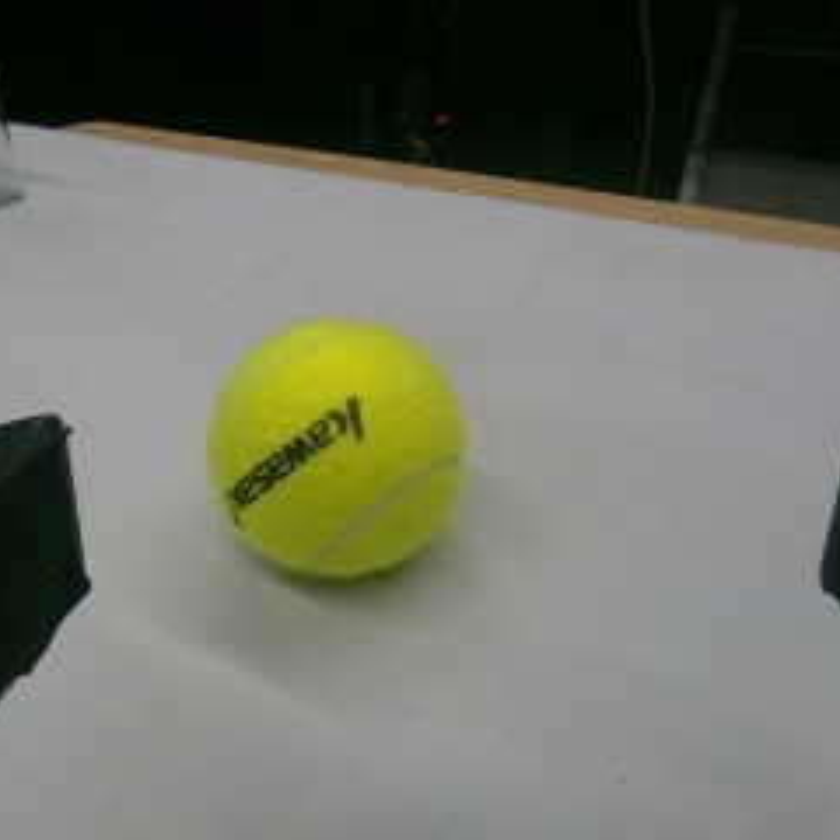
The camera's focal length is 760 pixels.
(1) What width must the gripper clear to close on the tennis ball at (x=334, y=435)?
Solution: Around 61 mm across.
